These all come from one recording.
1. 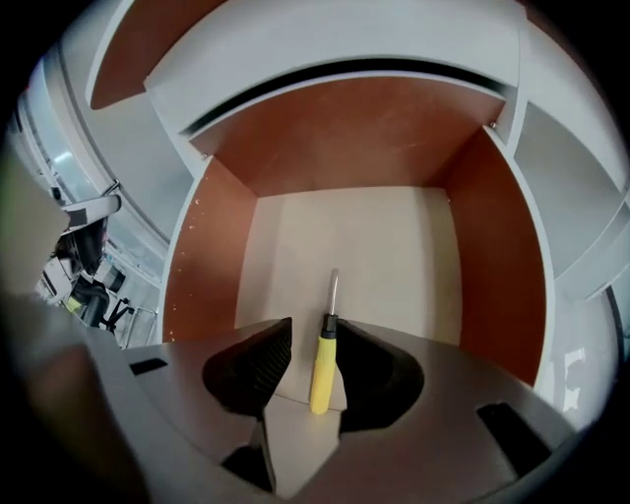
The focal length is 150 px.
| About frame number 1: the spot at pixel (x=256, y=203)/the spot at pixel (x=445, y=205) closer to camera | the spot at pixel (x=445, y=205) |
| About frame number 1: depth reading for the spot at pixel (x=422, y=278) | 14.1 centimetres |
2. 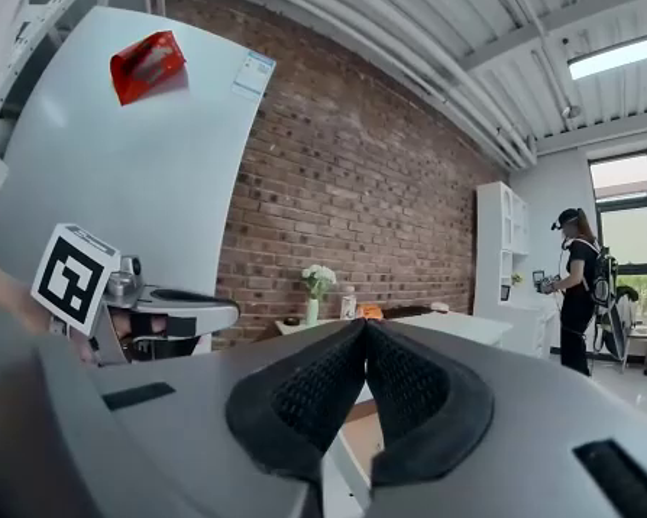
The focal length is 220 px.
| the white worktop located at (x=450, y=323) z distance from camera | 116.2 centimetres |
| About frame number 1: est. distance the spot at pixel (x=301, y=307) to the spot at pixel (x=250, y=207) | 15.4 centimetres |
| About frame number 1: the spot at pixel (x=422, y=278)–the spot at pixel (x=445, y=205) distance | 10.1 centimetres |
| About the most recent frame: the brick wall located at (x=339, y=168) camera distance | 118.8 centimetres |
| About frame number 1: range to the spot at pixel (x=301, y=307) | 16.2 centimetres |
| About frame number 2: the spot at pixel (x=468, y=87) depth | 115.2 centimetres |
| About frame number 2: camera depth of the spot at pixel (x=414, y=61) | 106.5 centimetres |
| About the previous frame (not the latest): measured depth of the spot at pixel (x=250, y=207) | 20.0 centimetres |
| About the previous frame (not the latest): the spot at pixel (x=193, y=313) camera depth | 12.0 centimetres |
